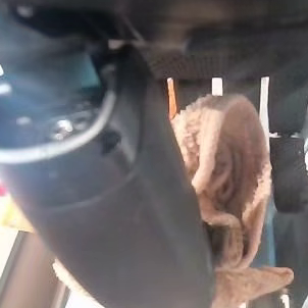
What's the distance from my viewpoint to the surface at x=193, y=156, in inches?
I'd estimate 3.7 in.
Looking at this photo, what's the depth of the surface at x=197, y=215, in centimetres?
Maybe 7.8 cm.
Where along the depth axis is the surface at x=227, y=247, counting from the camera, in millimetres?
Estimated at 88 mm.
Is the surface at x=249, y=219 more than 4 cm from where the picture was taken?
Yes
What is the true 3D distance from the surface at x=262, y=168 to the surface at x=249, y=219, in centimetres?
About 1.7 cm.
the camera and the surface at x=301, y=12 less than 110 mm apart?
Yes
